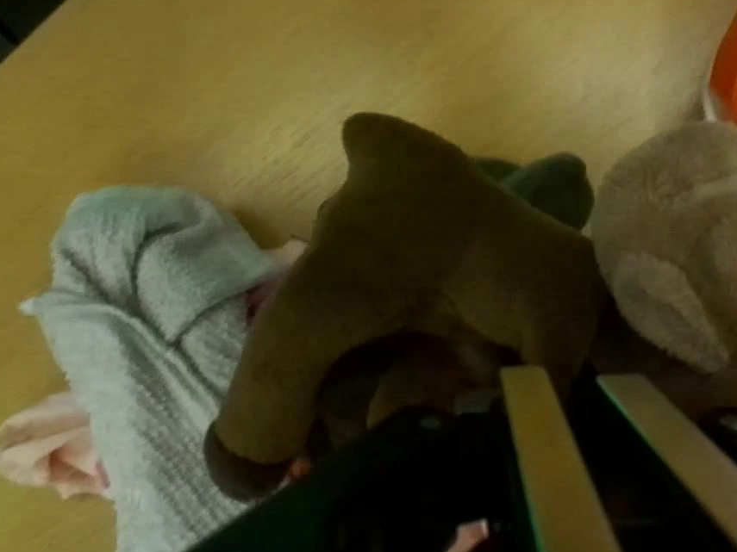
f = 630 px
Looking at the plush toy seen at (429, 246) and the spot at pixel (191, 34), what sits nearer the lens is the plush toy seen at (429, 246).
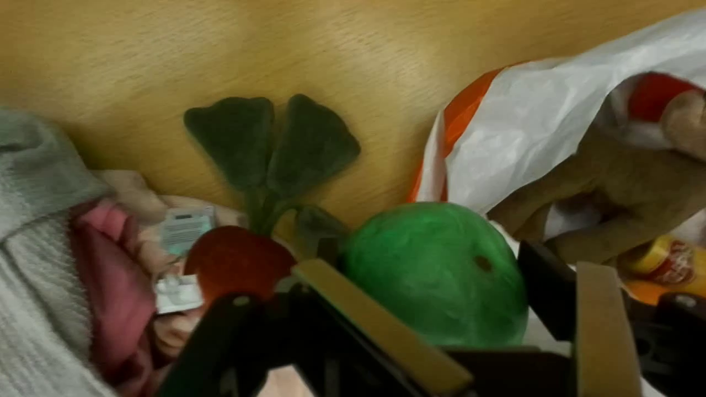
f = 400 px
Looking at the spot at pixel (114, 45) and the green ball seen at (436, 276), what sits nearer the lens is the green ball seen at (436, 276).
